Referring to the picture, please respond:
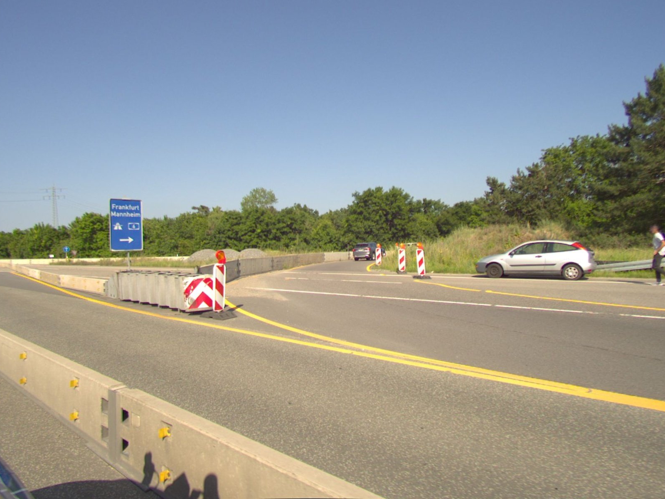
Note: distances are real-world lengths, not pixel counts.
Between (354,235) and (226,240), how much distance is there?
21.3m

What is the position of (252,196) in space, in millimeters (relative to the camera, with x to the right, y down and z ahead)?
(-13820, -8870, 70962)

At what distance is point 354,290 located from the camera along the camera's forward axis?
1322 cm

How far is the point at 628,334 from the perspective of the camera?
6.39m

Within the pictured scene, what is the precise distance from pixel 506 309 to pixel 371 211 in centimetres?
6606

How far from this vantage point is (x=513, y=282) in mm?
14634

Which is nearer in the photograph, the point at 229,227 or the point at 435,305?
the point at 435,305

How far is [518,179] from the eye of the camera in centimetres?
4218

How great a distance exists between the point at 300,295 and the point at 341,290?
161 cm

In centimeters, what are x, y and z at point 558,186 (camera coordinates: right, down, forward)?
(2385, -655, 4503)

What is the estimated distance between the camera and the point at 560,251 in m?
15.3

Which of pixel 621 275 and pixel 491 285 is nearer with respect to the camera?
pixel 491 285

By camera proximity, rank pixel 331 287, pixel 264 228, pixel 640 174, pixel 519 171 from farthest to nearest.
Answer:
1. pixel 264 228
2. pixel 519 171
3. pixel 640 174
4. pixel 331 287

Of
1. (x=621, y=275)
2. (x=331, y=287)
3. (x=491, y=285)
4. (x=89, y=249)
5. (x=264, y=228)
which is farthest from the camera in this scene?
(x=89, y=249)

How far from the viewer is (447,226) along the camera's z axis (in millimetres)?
68887

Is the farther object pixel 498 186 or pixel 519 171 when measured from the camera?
pixel 498 186

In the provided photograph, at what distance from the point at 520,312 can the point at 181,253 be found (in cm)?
6480

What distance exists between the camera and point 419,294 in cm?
1184

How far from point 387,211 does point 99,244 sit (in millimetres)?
51373

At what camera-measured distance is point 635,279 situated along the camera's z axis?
1517 cm

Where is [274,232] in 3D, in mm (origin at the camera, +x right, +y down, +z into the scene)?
(-9299, -2665, 65896)

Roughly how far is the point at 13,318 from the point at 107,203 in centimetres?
690

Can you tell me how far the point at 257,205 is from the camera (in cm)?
7155
